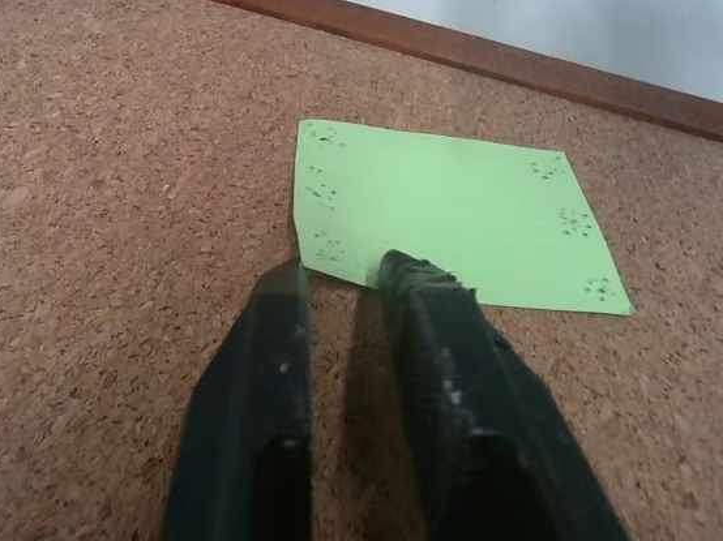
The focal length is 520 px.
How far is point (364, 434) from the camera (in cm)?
8.9
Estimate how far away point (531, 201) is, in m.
0.129
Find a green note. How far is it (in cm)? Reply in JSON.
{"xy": [443, 224], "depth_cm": 12.1}
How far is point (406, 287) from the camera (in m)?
0.086
